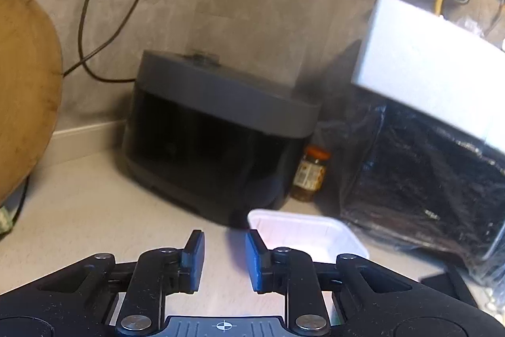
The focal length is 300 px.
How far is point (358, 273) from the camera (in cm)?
7.9
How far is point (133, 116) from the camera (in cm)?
48.2
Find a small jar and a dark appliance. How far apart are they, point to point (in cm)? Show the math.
Small jar: pixel (308, 177), depth ≈ 60.5 cm
Dark appliance: pixel (218, 129), depth ≈ 42.0 cm
Difference across the image ≈ 20.0 cm
Depth difference = 60.5 - 42.0 = 18.5 cm
Total distance = √(difference across the image² + depth difference²) = √(20.0² + 18.5²) = 27.2 cm
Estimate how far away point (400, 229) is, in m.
0.482
